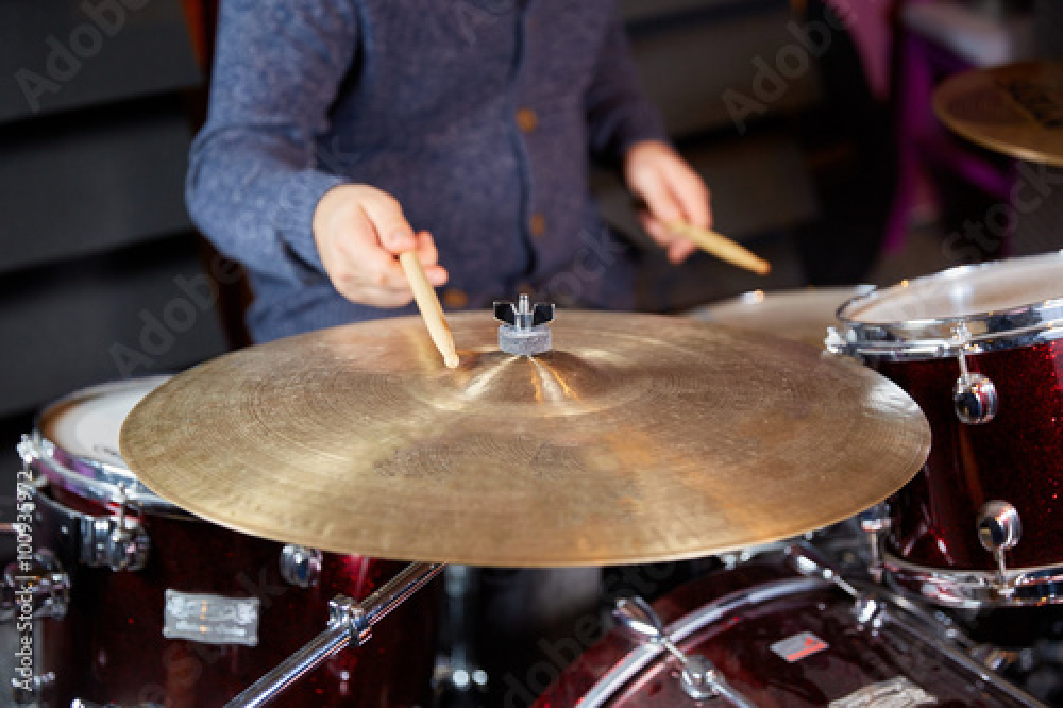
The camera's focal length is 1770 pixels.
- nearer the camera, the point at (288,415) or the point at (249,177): point at (288,415)
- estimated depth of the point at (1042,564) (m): 1.5
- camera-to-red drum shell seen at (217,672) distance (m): 1.4
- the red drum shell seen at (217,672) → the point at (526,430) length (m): 0.4
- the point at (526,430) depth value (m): 1.3
